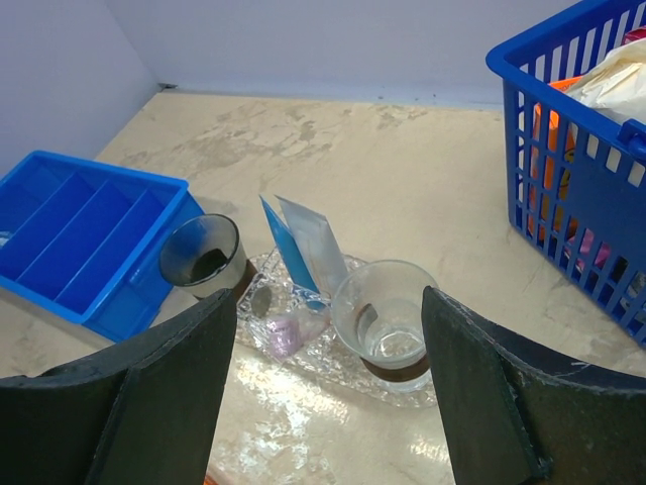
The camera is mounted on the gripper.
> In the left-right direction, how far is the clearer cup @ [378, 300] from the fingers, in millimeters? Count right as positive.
42
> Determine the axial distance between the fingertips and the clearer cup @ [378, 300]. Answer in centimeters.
10.6
